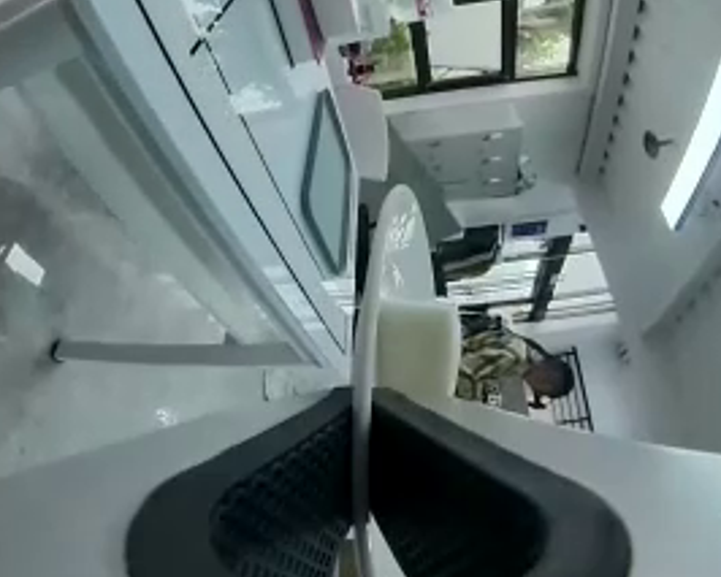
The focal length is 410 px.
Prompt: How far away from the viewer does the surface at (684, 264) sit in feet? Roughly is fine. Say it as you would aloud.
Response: nine feet

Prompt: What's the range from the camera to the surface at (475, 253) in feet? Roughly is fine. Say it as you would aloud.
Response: sixteen feet

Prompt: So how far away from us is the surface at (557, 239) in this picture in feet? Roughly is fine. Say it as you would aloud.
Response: nineteen feet

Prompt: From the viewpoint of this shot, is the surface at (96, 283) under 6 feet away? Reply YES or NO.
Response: YES

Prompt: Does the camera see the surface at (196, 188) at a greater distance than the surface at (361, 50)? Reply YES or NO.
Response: NO

